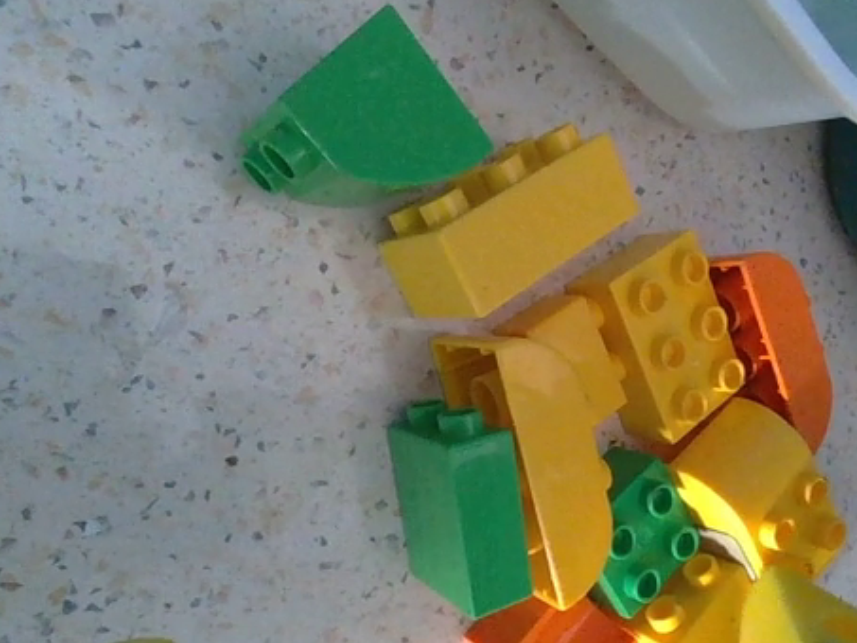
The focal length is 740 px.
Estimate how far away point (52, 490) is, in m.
0.14
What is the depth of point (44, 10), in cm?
12.8
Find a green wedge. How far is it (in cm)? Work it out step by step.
Location: (375, 121)
Endpoints: (287, 196), (443, 76)
Apparent span = √((443 - 287)² + (196 - 76)²) = 197 px
Actual span ≈ 3.8 cm
Distance = focal length · actual span / apparent span = 740 · 3.8 / 197 = 14.3 cm
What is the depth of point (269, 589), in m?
0.16
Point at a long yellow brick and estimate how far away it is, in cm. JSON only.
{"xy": [506, 224], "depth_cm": 14.7}
